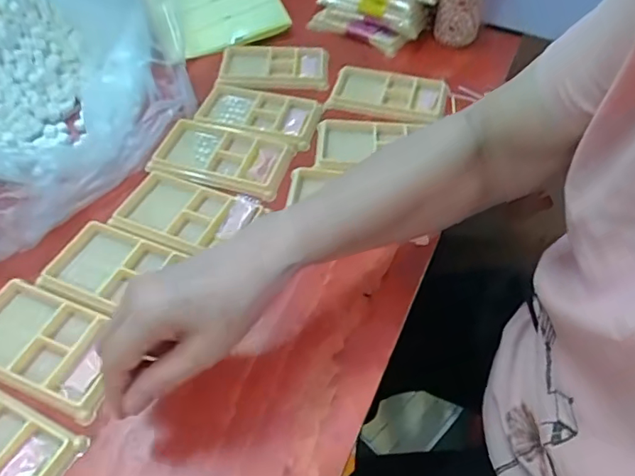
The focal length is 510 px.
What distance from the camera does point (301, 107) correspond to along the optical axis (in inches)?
23.59

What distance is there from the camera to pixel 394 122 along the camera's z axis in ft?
1.923

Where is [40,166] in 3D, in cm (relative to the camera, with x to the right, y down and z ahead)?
(-24.9, -6.4, 46.2)

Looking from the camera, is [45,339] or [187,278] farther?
[45,339]

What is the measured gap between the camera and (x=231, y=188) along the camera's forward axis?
0.516 m

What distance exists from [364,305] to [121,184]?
280mm

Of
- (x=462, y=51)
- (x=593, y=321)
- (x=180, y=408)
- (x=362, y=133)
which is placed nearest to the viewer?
(x=593, y=321)

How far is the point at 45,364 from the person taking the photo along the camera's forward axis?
15.72 inches

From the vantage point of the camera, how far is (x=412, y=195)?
37.9 cm

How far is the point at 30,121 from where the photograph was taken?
0.558m

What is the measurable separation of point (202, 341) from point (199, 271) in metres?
0.043

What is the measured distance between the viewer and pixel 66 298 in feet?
1.407

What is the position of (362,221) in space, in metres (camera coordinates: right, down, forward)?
(0.032, -0.012, 0.366)

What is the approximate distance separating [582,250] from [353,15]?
1.672ft

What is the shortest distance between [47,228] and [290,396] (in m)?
0.276

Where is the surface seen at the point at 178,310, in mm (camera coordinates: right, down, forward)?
(-82, 43, 305)

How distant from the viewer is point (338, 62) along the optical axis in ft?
2.113

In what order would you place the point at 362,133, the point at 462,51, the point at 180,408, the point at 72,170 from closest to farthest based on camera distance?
1. the point at 180,408
2. the point at 72,170
3. the point at 362,133
4. the point at 462,51

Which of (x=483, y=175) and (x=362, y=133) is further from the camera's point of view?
(x=362, y=133)

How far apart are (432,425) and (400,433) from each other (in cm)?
6.8

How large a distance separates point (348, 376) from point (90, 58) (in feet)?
1.613

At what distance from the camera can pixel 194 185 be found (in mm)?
521

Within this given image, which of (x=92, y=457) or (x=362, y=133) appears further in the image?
(x=362, y=133)
